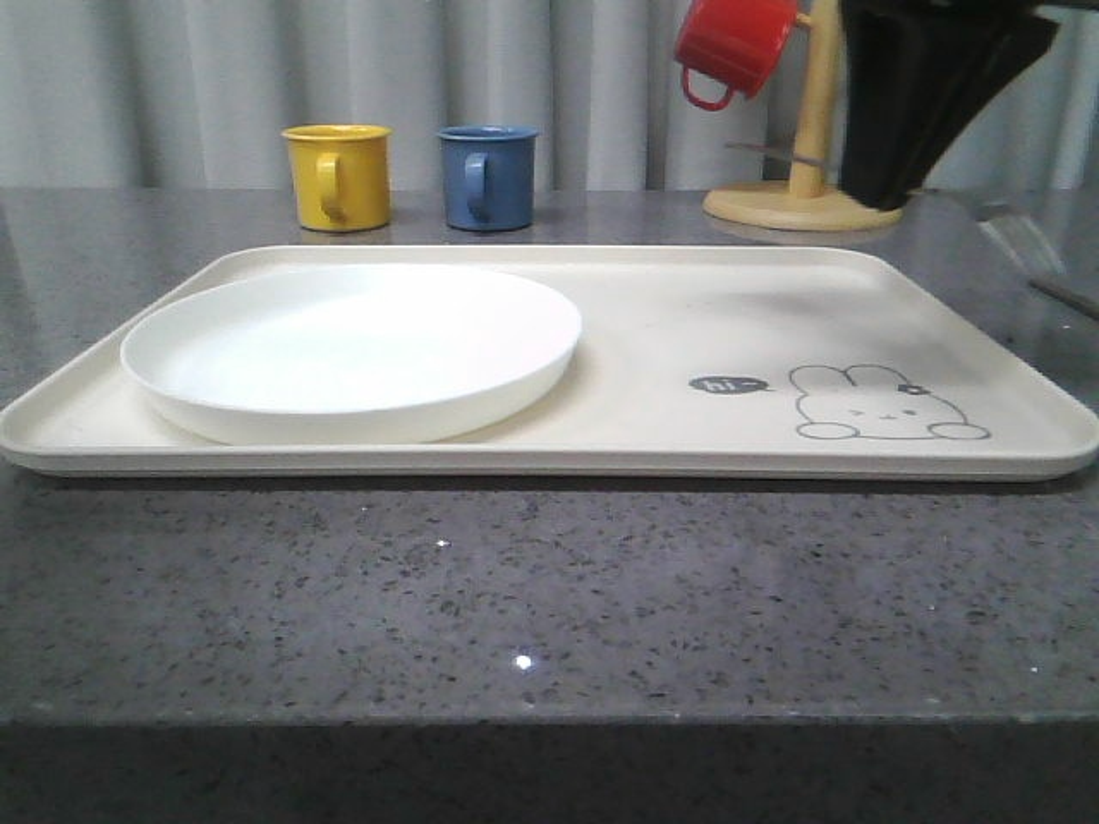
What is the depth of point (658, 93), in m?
0.81
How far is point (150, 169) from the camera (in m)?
0.83
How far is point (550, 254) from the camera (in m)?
0.51
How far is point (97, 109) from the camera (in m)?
0.75
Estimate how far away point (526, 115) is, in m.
0.75
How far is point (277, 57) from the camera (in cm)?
74.8
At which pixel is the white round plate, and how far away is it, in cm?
(206, 352), 37.8 cm
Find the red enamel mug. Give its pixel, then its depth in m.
(735, 45), 0.608 m
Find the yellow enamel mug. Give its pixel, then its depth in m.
(340, 172), 0.588 m
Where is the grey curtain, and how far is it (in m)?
(98, 96), 0.748 m
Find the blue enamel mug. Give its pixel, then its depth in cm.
(488, 170), 59.3 cm
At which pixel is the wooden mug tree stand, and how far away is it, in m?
(807, 199), 0.665 m
